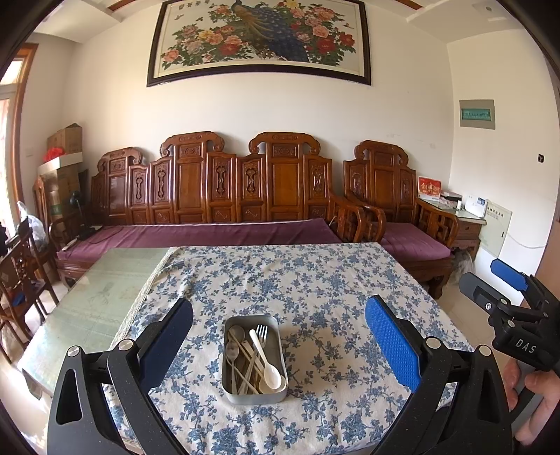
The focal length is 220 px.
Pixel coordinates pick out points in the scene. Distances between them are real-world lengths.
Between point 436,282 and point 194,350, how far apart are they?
1.573 metres

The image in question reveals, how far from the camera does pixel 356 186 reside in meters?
1.570

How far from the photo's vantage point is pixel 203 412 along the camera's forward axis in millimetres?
292

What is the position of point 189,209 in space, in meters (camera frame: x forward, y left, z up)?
(1.504, 0.672, 0.218)

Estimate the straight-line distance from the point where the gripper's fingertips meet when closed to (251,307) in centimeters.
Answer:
49.3

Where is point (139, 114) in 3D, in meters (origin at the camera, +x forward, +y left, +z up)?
(1.278, 1.153, 1.016)

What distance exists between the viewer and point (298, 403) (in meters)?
0.328

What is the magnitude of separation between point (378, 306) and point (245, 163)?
60.25 inches

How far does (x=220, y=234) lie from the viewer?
4.353 ft

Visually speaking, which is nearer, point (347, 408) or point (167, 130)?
point (347, 408)

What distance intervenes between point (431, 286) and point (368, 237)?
71.9 cm

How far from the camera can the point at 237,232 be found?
1.356m

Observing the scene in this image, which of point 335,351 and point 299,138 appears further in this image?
point 299,138

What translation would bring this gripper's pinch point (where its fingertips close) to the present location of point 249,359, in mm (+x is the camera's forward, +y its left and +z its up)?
(275, 65, -224)

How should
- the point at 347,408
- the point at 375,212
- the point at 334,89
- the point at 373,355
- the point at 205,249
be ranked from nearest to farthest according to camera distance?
the point at 347,408 < the point at 373,355 < the point at 205,249 < the point at 375,212 < the point at 334,89

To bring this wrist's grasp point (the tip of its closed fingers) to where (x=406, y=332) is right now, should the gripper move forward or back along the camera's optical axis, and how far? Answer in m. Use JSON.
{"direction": "back", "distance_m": 0.055}

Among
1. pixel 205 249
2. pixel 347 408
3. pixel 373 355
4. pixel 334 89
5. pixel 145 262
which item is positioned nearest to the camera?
pixel 347 408

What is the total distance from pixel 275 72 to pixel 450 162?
187.7 cm

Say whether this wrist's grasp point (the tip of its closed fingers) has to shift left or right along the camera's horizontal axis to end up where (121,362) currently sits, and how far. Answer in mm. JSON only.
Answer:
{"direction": "left", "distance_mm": 58}

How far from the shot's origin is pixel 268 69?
1.243 metres

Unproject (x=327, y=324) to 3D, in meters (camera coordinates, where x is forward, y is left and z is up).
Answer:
(0.533, -0.126, -0.229)

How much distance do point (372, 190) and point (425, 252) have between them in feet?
2.246

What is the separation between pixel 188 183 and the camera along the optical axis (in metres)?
1.471

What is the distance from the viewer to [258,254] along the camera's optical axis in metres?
0.871

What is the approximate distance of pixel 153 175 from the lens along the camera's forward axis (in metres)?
1.435

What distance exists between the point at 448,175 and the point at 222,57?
2.340 m
